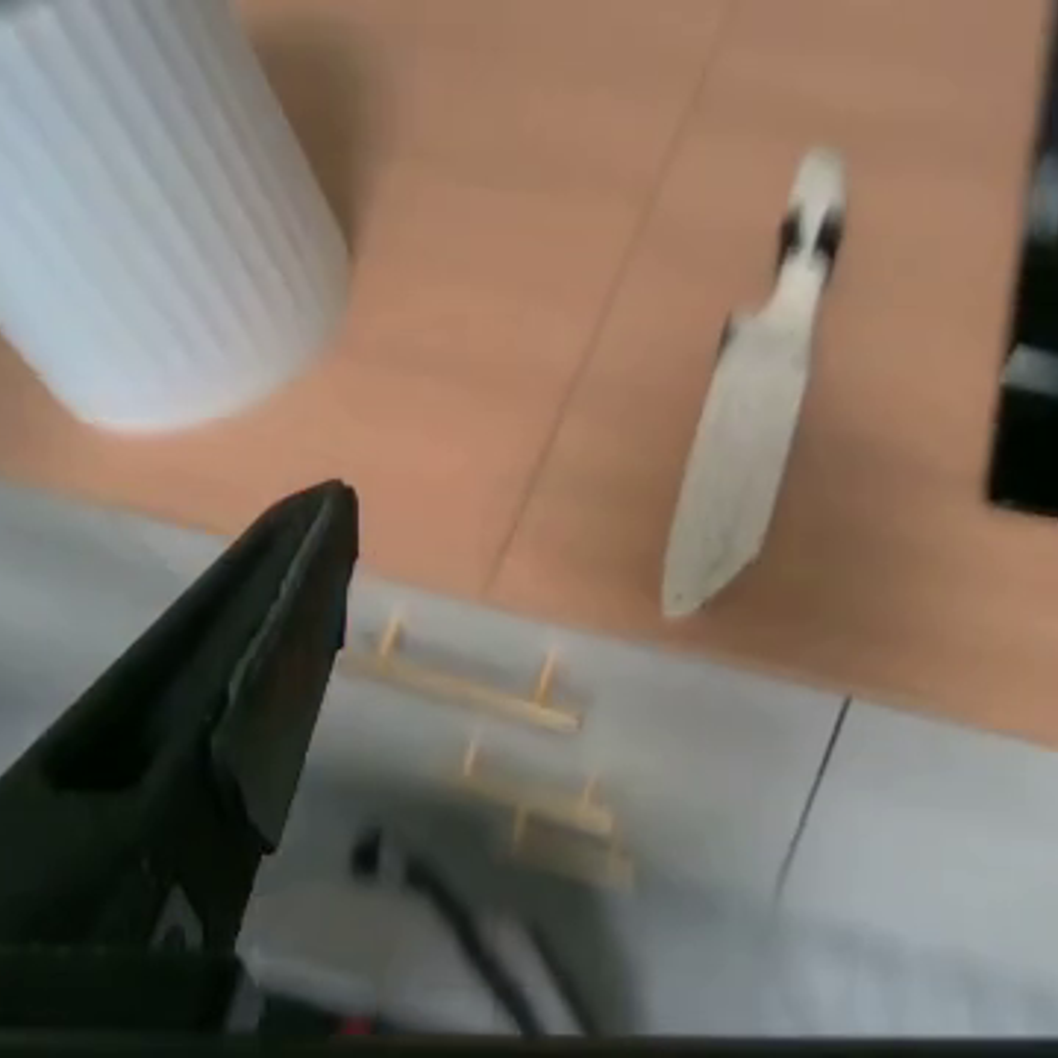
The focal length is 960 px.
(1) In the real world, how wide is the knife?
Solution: 1.7 inches.
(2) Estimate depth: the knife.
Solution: 16.9 inches.
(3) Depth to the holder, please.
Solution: 12.8 inches.
